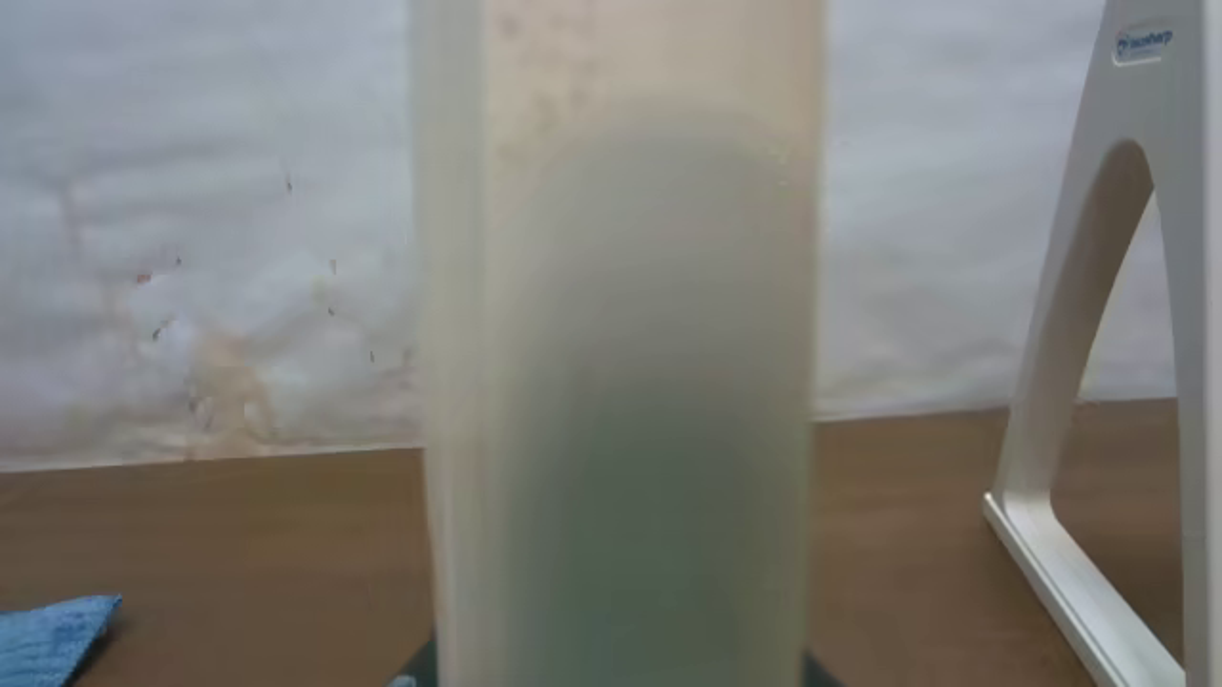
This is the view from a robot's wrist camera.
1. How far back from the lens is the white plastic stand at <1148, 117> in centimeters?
19.2 cm
